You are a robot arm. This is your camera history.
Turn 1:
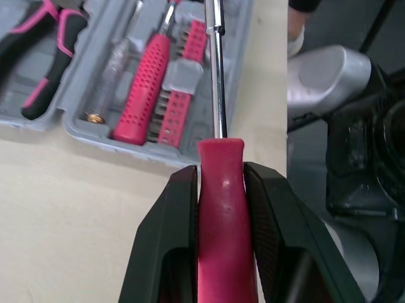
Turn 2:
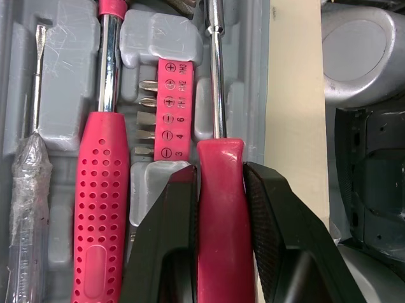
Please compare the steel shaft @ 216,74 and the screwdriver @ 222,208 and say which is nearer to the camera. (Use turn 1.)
The screwdriver.
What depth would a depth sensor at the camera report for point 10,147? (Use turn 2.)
11.0 cm.
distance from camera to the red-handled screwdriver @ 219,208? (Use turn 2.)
8.5 cm.
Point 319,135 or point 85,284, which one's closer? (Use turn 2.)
Point 85,284.
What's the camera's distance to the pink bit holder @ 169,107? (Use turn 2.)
12.0 cm.
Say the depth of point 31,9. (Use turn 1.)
20.9 cm.
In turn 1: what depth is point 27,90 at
19.7 cm.
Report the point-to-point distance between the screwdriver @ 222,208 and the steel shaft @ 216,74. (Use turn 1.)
5.8 cm.
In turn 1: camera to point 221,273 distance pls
7.6 cm.
